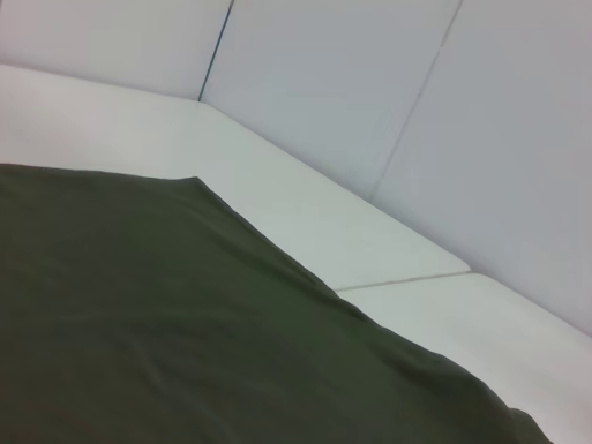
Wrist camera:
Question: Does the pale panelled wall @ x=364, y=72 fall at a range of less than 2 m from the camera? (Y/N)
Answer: Y

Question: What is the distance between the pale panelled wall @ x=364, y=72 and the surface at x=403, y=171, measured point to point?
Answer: Around 0.157 m, point to point.

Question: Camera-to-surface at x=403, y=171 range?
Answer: The surface at x=403, y=171 sits about 1.003 m away.

